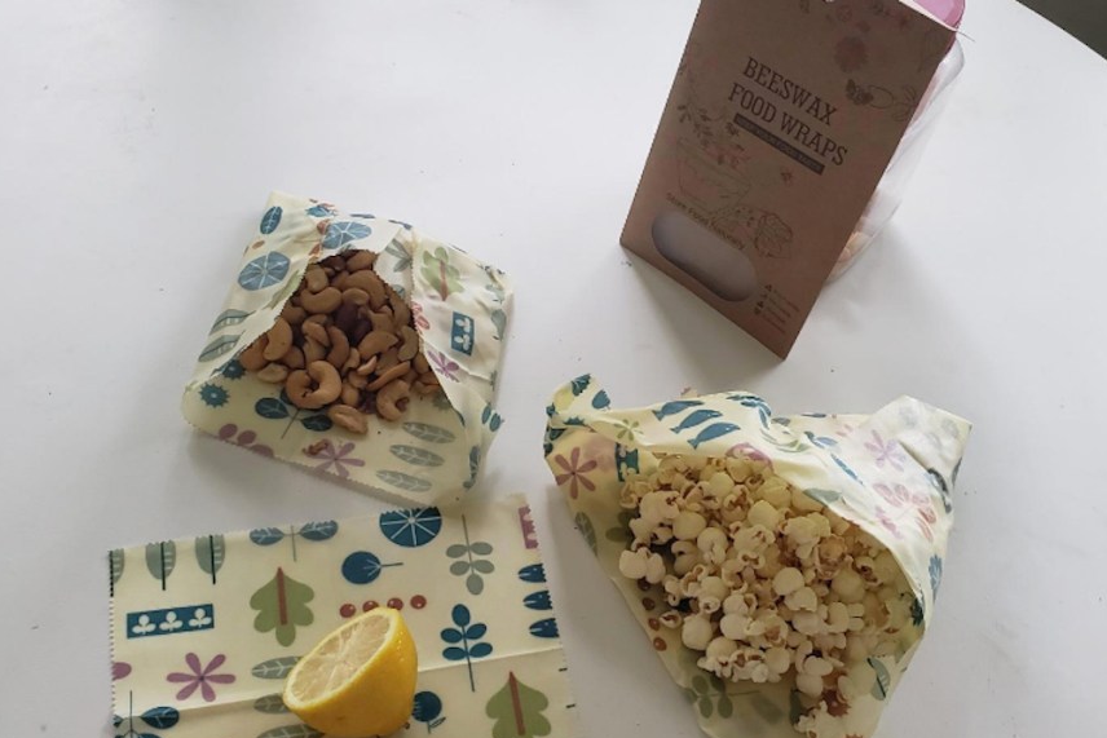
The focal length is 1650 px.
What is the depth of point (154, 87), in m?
0.957
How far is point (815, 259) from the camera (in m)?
0.840
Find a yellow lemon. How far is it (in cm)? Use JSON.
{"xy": [356, 677], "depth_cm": 69.9}
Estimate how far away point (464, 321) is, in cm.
85.2
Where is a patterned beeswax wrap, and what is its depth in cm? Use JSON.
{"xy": [444, 336], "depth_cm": 84.0}
